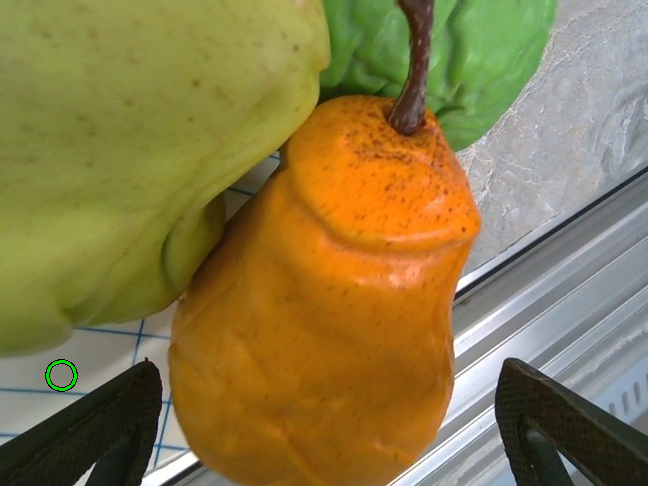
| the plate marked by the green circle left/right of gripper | left |
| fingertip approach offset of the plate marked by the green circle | 0.4 inches |
